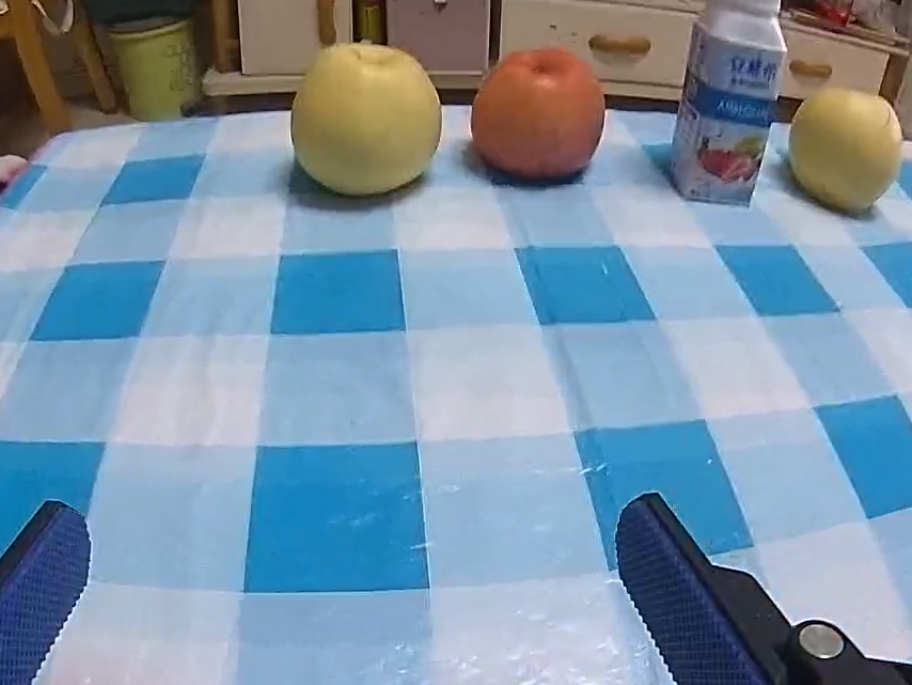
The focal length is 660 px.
the yellow apple near [367, 114] real width	0.076 metres
est. distance the red apple near [540, 99] to the white milk bottle near [736, 61]	0.111 metres
